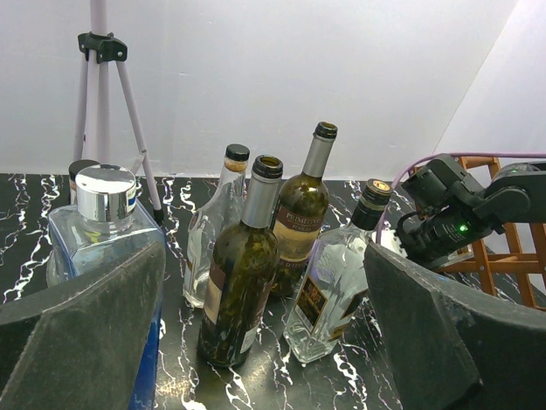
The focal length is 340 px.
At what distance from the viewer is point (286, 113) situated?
0.83 metres

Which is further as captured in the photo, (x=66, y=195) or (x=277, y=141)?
(x=277, y=141)

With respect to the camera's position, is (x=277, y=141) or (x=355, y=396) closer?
(x=355, y=396)

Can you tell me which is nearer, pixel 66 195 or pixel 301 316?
pixel 301 316

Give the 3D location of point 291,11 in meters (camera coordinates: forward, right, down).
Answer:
(0.692, 0.037, -0.391)

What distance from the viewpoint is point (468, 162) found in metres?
0.69

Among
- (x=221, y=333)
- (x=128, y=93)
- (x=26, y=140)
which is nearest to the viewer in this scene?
(x=221, y=333)

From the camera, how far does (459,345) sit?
7.8 cm

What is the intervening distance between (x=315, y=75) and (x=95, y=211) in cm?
69.4

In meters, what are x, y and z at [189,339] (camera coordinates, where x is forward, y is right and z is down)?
(0.469, -0.116, 0.187)

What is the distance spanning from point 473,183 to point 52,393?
495 millimetres

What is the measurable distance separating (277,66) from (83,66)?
412mm

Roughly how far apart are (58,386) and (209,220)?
375mm

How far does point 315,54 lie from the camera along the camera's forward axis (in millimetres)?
762

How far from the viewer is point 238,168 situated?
41.6 cm

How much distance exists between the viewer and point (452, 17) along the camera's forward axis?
82.0 centimetres

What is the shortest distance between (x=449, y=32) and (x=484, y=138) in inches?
11.52

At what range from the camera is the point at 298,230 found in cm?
48.9

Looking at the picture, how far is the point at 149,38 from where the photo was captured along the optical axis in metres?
0.64

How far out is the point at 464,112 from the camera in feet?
3.21

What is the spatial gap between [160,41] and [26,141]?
0.33 metres

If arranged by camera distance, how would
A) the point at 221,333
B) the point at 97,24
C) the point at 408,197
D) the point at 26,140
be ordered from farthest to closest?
the point at 408,197 → the point at 26,140 → the point at 97,24 → the point at 221,333

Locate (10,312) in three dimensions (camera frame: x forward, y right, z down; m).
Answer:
(0.068, -0.053, 0.022)
